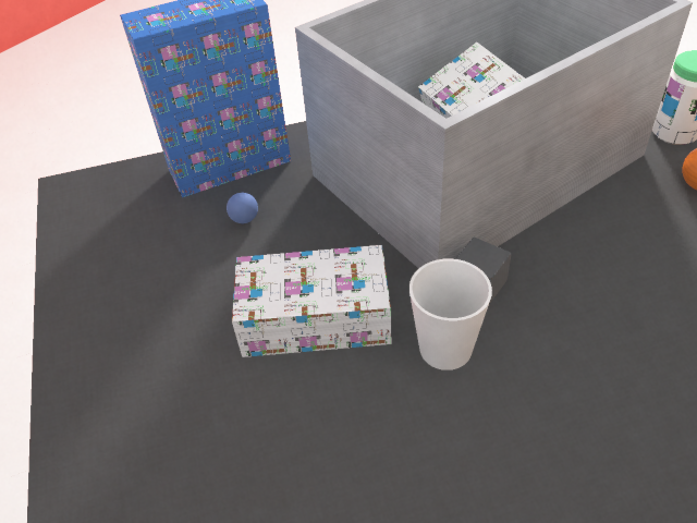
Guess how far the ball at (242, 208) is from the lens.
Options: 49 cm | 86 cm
86 cm
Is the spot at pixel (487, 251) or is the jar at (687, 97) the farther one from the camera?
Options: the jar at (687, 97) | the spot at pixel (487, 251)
the jar at (687, 97)
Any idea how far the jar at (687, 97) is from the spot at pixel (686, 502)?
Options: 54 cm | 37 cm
54 cm
